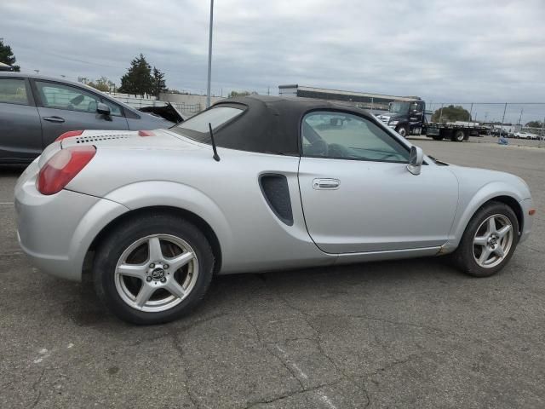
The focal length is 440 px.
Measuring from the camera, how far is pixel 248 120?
2.98 metres

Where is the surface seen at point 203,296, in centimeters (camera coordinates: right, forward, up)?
(-43, 275, -57)

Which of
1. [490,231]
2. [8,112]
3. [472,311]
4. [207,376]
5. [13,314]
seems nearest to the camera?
[207,376]

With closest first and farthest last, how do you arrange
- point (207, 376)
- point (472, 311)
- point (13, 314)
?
point (207, 376) < point (13, 314) < point (472, 311)

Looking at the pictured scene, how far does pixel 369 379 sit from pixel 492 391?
63 cm

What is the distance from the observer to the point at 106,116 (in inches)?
262

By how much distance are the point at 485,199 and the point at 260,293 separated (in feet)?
6.60

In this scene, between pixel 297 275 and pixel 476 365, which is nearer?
pixel 476 365

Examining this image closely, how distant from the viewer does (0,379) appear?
2.07 meters

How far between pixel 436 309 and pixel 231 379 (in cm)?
167

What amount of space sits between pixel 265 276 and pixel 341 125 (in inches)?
51.8

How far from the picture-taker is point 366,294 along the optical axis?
331 centimetres

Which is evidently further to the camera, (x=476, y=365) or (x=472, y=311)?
(x=472, y=311)

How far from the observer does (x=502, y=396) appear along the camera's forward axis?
2.22 m

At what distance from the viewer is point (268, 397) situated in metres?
2.09

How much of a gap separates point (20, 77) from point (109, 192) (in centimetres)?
500

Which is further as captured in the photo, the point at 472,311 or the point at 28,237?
the point at 472,311

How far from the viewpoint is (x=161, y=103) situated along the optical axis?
82.7ft

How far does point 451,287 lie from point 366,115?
1.55 meters

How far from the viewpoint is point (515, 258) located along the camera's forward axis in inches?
173

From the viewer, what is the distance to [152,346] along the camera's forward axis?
2439mm

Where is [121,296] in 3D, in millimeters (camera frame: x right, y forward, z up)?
(-860, 2516, -526)

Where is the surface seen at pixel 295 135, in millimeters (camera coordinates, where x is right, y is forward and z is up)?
(159, 3006, 466)
